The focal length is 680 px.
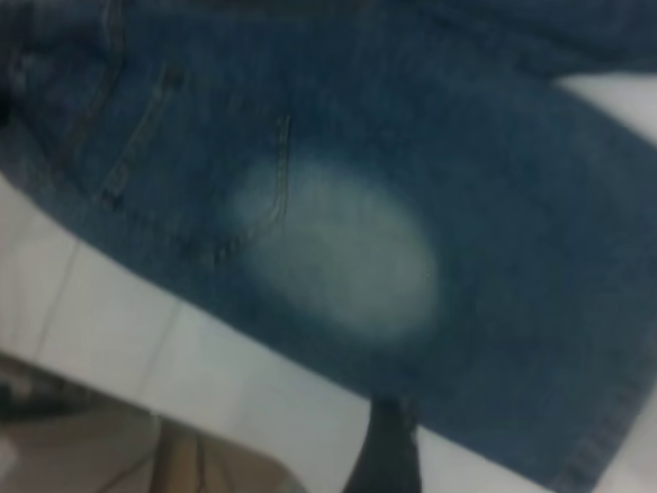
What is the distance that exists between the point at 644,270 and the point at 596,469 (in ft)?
0.360

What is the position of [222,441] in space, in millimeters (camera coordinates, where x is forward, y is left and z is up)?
(471, 73, -134)

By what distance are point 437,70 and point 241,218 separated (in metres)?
0.157

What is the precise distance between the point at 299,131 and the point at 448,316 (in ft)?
0.509

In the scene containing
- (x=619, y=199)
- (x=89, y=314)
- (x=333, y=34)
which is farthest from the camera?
(x=89, y=314)

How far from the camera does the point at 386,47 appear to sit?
1.419 feet

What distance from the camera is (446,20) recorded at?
1.390 feet

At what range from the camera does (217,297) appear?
456 mm

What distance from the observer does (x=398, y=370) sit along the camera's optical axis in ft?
1.344

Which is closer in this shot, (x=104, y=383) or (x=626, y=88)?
(x=626, y=88)

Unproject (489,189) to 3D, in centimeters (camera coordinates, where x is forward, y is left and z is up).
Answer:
(40.1, -9.4, 3.3)

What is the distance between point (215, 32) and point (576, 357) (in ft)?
1.028

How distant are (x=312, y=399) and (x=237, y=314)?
7.4cm

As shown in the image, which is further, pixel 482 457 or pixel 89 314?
pixel 89 314

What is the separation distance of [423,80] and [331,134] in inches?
2.62

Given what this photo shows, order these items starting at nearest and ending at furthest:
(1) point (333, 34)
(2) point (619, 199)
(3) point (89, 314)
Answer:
(2) point (619, 199) < (1) point (333, 34) < (3) point (89, 314)

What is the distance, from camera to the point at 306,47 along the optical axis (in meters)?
0.451

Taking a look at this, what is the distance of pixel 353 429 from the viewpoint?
10.9 cm

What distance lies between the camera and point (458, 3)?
0.422 meters

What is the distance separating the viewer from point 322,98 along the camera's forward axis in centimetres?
44.4

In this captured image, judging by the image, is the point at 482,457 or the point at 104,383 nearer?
the point at 482,457

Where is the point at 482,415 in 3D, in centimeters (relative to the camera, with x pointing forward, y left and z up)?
(38.9, -8.7, -9.7)

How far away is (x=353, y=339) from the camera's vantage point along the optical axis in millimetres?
422
